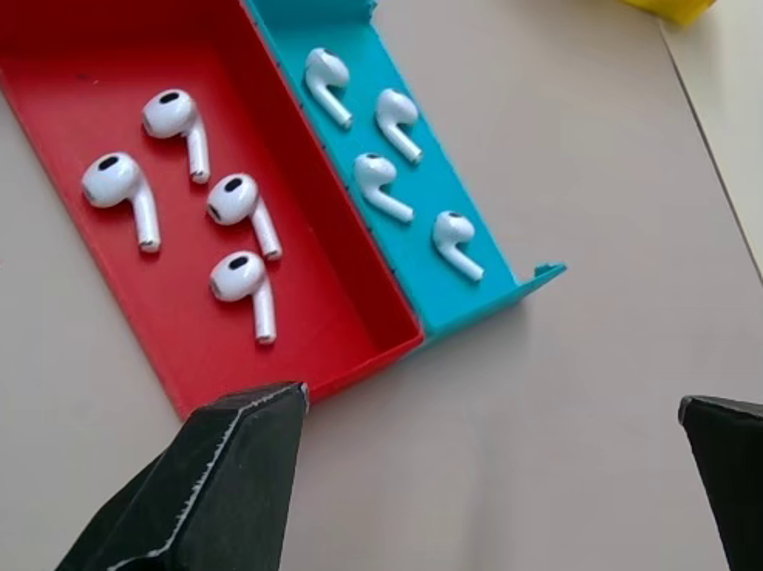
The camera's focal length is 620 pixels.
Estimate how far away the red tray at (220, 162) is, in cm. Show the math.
Physical size ≈ 7.8 cm
Endpoints: (84, 238), (302, 118)
Size in the image = sqrt((302 - 84)^2 + (238 - 118)^2) = 249 px
Depth = focal length * physical size / size in the image = 620 * 7.8 / 249 = 19.4 cm
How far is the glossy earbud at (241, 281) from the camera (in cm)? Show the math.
Physical size ≈ 2.3 cm
Endpoints: (222, 261), (274, 316)
Size in the image = sqrt((274 - 222)^2 + (316 - 261)^2) = 76 px
Depth = focal length * physical size / size in the image = 620 * 2.3 / 76 = 18.8 cm
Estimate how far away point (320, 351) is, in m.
0.210
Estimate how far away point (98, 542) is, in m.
0.058
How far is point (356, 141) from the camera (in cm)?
24.4
